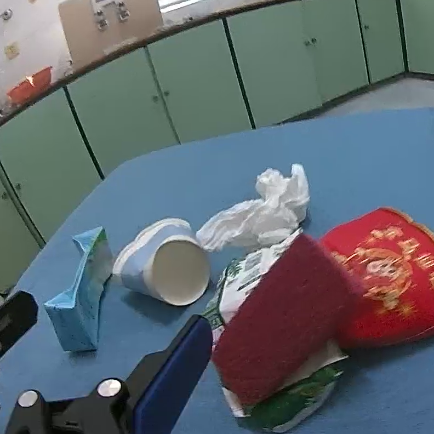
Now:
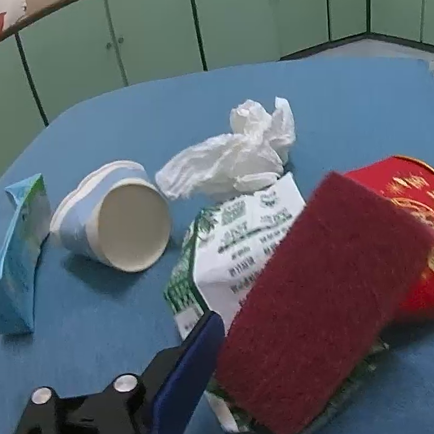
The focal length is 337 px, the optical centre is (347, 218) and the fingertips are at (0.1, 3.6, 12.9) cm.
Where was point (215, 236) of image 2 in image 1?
[238, 279]
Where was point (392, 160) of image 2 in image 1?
[377, 212]
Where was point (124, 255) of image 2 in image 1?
[173, 293]
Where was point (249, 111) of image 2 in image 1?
[269, 178]
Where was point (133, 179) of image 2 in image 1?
[180, 236]
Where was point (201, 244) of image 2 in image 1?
[228, 285]
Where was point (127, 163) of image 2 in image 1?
[175, 220]
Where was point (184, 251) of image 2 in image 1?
[216, 290]
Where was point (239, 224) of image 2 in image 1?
[254, 270]
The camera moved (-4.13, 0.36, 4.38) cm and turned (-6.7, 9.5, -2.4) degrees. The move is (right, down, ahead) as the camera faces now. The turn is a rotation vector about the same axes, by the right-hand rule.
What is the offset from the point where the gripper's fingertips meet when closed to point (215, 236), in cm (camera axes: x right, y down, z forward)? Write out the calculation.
In image 1: (238, 279)
Lens distortion: small
Corrected for the turn = (238, 279) rotated by (6.7, -9.5, 2.4) degrees = (172, 236)
Parallax in x = 172 − 215 = -43 px
Pixels from centre = 172 − 347 = -175 px
Depth = (focal length × move right − pixels from centre × move ahead) ÷ parallax = (337 × (-4.13) − (-175) × 4.38) ÷ (-43) = (-1391.81 − (-766.5)) ÷ (-43) = -625.31 ÷ (-43) = 14.5 cm
Right of the camera ≈ -6.0 cm
Down from the camera ≈ 0.8 cm
From the fingertips = (right, down, depth) − fingertips = (-6.0, 0.8, 14.5) − (0.1, 3.6, 12.9) = (-6.1, -2.8, 1.6) cm
Would the fingertips close on that exact spot? no
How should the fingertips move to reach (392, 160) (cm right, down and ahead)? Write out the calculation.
In image 1: (377, 212)
Lens distortion: small
Corrected for the turn = (377, 212) rotated by (6.7, -9.5, 2.4) degrees = (322, 172)
Parallax in x = 322 − 392 = -70 px
Pixels from centre = 322 − 347 = -25 px
Depth = (focal length × move right − pixels from centre × move ahead) ÷ parallax = (337 × (-4.13) − (-25) × 4.38) ÷ (-70) = (-1391.81 − (-109.5)) ÷ (-70) = -1282.31 ÷ (-70) = 18.3 cm
Right of the camera = (x − centre x) × depth ÷ focal length = (392 − 347) × 18.3 ÷ 337 = 2.4 cm
Down from the camera = (y − centre y) × depth ÷ focal length = (160 − 218) × 18.3 ÷ 337 = -3.1 cm
From the fingertips = (right, down, depth) − fingertips = (2.4, -3.1, 18.3) − (0.1, 3.6, 12.9) = (2.3, -6.7, 5.4) cm
Would the fingertips close on that exact spot? no
